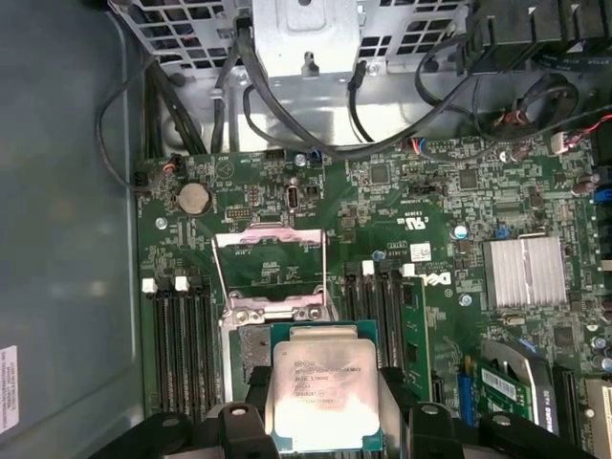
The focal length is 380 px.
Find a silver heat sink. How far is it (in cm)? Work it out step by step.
Location: (525, 270)
Edges: (485, 275), (563, 269)
Span in the image = √((563 - 485)² + (275 - 269)²) = 78 px
Real span ≈ 4.7 cm
Distance = focal length × real span / span in the image = 380 × 4.7 / 78 = 22.9 cm
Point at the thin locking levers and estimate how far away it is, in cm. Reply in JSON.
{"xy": [220, 276], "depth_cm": 23.4}
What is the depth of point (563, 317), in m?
0.242
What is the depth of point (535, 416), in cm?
17.2
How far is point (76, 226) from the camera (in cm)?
18.9
